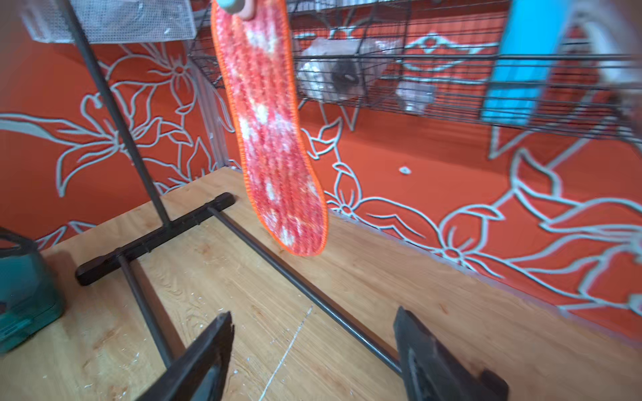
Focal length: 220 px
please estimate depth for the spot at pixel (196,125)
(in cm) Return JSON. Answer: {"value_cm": 72.5}
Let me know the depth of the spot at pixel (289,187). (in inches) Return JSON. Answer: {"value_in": 8.2}
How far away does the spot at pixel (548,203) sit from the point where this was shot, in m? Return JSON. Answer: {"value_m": 0.318}
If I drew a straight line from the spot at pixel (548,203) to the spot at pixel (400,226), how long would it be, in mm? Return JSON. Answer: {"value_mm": 226}
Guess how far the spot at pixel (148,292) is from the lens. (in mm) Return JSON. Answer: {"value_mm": 389}
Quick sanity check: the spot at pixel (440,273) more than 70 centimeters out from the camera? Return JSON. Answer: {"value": false}
